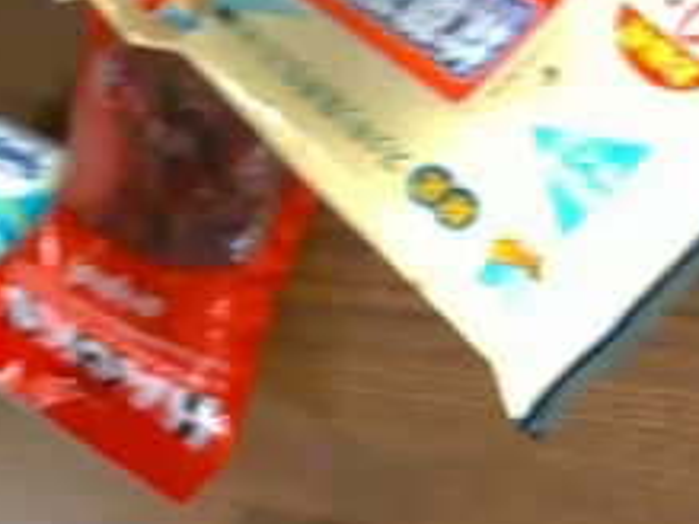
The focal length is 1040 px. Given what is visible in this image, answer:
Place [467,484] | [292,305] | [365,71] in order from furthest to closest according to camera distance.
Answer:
1. [292,305]
2. [467,484]
3. [365,71]

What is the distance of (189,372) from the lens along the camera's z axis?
0.326 meters

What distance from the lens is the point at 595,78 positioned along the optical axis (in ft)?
0.934

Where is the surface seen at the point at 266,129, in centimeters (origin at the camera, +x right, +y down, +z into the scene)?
(-2.4, -3.7, 29.6)

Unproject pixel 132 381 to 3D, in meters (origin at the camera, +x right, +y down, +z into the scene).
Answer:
(-0.071, 0.039, 0.331)

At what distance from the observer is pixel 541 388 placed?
0.276 m

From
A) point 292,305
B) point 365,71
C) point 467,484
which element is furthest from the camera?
point 292,305

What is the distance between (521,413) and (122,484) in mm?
161

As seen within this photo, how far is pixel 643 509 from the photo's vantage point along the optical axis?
0.300 meters

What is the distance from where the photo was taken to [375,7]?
11.88 inches

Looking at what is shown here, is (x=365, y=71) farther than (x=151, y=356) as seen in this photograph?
No

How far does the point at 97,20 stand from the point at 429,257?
154 millimetres

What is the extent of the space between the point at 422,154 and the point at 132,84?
0.111 metres

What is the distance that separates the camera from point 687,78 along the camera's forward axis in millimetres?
284

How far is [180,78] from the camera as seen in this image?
340 mm

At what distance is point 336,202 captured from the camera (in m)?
0.292

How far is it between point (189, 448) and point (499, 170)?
0.425 feet

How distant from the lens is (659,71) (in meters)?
0.285

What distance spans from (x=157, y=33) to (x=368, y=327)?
0.114 m

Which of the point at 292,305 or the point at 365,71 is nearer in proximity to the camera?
the point at 365,71

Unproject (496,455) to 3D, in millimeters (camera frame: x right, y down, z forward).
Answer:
(42, 58, 317)
